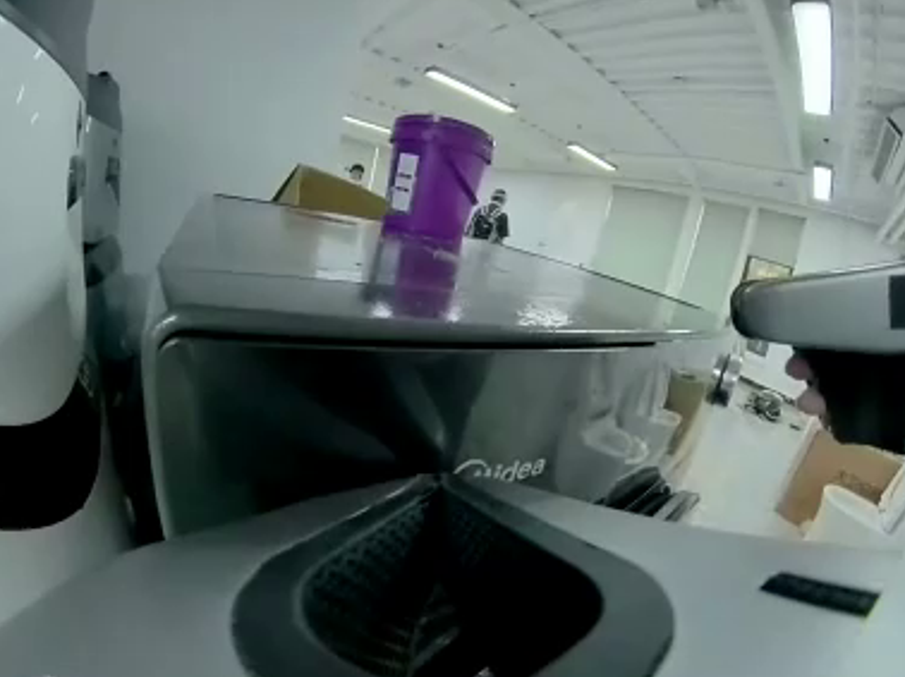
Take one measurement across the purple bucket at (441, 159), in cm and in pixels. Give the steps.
Real size ≈ 12.9 cm
Edge pixels: (391, 171), (476, 184)
Size in pixels = √((476 - 391)² + (184 - 171)²) = 86 px
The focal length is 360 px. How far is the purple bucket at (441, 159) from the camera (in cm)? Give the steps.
Depth = focal length · real size / size in pixels = 360 · 12.9 / 86 = 54.0 cm
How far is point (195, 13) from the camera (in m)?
0.924
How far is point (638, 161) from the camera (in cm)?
466.3
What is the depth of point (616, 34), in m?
2.223
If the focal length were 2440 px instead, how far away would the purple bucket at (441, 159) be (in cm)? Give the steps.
Depth = focal length · real size / size in pixels = 2440 · 12.9 / 86 = 366.0 cm
